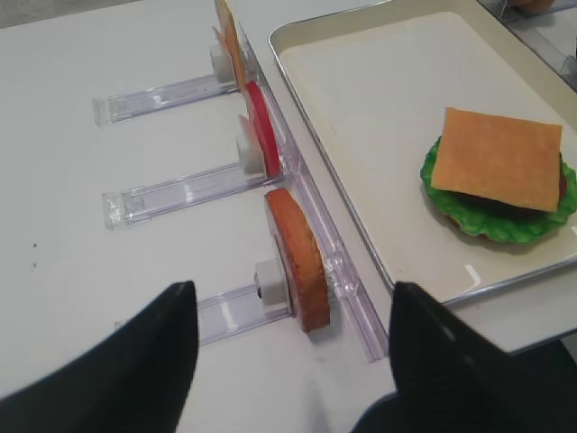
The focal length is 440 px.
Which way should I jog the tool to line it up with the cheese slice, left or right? right
